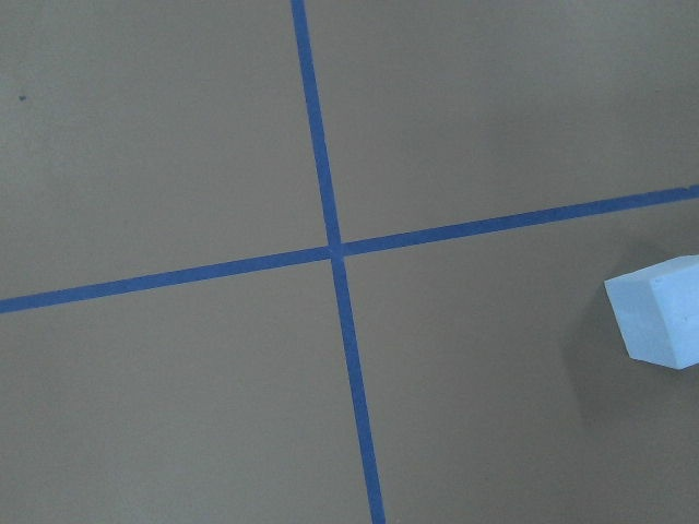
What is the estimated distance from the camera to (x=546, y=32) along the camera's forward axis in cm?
38.5

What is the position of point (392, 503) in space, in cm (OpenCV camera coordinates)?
(3.2, 17.6, 37.2)

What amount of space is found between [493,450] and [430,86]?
0.903ft

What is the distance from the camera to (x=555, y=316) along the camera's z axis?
14.88 inches

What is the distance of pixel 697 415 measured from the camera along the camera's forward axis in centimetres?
37.6

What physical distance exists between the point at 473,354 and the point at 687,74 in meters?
0.27

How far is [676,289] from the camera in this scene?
12.49 inches

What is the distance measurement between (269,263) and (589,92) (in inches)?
10.80

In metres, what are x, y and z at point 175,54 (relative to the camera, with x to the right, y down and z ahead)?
(-0.131, -0.158, 0.381)

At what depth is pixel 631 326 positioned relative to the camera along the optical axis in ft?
1.17

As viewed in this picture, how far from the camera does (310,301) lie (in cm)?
37.6

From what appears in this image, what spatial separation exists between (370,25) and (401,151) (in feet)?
0.32

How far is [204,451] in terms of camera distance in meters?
0.37

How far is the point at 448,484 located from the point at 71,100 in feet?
1.31

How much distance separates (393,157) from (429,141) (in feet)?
0.10

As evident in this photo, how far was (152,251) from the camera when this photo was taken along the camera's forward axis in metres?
0.38

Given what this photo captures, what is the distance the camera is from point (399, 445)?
37.3 centimetres

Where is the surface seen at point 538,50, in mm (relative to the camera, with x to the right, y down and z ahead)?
(144, -162, 384)
